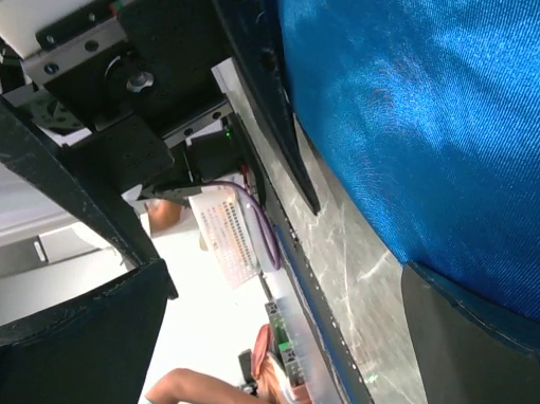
### If I'm looking through this camera, how far away is the blue cloth at [461, 94] in centimeters?
9.5 centimeters

### Gripper needs to go left or right to reach the blue cloth at [461, 94]?
right

